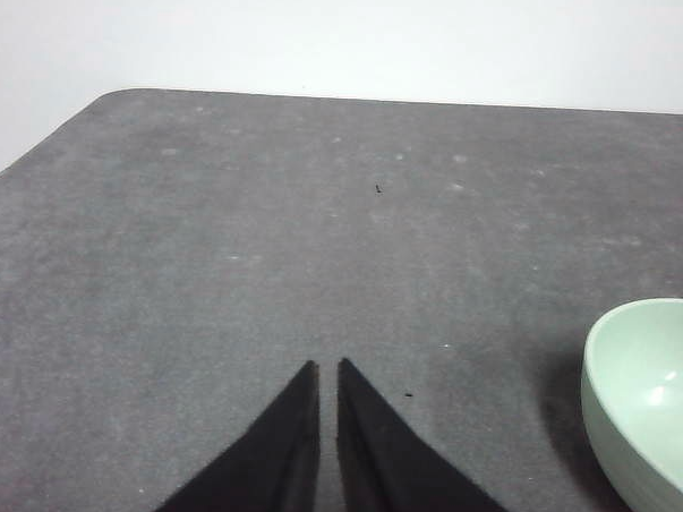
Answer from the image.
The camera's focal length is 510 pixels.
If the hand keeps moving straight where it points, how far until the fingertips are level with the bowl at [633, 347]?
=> 11.7cm.
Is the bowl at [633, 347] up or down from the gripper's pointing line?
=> Down.
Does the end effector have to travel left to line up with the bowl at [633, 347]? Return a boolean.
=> False
